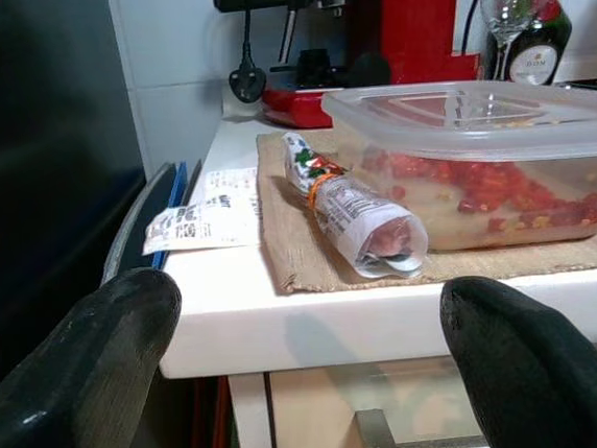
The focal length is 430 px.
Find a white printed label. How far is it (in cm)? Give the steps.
Position in the image: (534, 63)
Edges: (511, 64), (555, 64)
Size in the image = 555 - 511 = 44 px
Physical size ~ 6.0 cm
Depth = focal length * physical size / size in the image = 430 * 6.0 / 44 = 58.6 cm
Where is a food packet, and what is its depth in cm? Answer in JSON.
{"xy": [379, 237], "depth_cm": 18.4}
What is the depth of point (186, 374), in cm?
19.7
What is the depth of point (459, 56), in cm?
49.0
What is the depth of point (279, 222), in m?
0.254
